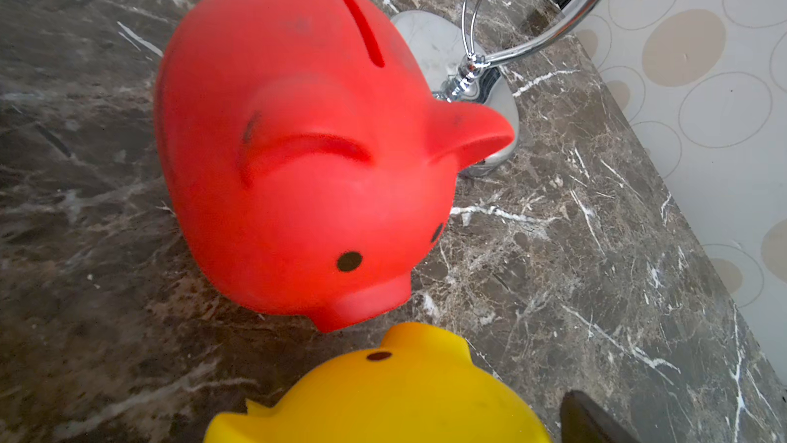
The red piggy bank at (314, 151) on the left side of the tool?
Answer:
yep
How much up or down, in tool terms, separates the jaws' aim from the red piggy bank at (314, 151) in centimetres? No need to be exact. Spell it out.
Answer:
up seven centimetres
